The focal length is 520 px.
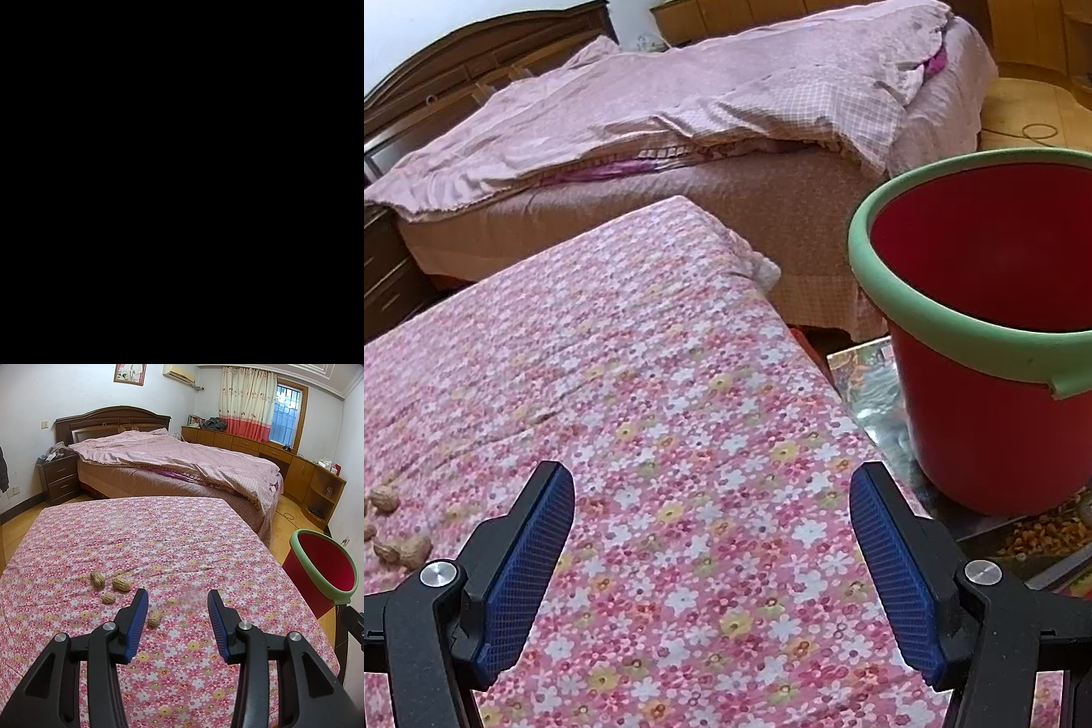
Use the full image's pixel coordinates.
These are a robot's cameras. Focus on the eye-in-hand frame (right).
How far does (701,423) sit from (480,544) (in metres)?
0.196

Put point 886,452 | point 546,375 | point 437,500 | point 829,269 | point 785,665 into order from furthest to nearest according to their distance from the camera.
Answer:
point 829,269 → point 886,452 → point 546,375 → point 437,500 → point 785,665

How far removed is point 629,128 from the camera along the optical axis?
1033 millimetres

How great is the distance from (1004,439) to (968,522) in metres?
0.143

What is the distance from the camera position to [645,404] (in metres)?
0.300

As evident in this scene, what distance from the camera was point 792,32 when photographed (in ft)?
5.579

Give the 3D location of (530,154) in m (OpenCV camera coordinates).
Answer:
(-0.553, -0.580, 1.282)

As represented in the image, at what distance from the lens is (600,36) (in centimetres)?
265.7

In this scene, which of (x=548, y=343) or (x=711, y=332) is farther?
(x=548, y=343)

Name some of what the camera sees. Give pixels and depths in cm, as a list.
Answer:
- shells (388, 550): 24.9 cm

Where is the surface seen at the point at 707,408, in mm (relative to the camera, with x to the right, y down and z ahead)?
(-11, 25, 283)

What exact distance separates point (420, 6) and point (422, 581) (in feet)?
9.366

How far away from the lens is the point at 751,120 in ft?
2.652

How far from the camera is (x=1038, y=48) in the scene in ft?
6.539

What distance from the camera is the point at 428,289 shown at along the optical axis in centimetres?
184.5

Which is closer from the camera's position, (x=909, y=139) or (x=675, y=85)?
(x=909, y=139)

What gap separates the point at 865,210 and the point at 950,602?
32.1 centimetres

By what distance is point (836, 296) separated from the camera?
92.0 cm
